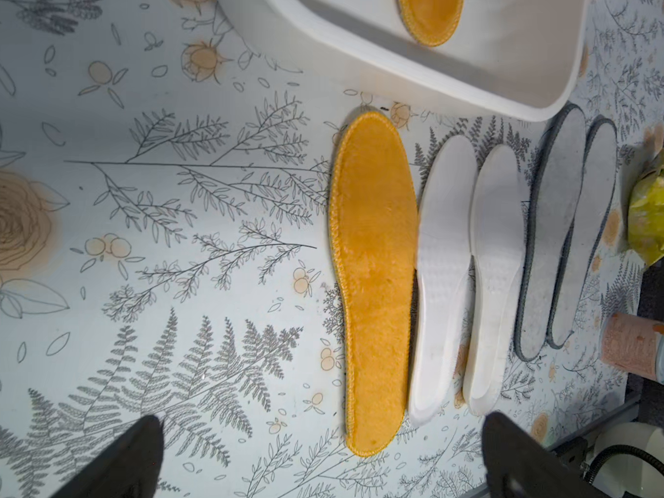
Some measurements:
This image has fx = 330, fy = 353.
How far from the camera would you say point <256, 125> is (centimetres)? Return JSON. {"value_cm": 18.8}
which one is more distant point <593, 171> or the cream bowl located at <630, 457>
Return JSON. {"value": "cream bowl located at <630, 457>"}
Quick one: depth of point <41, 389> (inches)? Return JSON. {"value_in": 5.9}
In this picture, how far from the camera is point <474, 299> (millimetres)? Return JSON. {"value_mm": 319}
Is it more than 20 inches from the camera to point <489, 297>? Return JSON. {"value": false}
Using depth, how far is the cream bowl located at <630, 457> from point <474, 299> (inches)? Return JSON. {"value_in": 14.0}
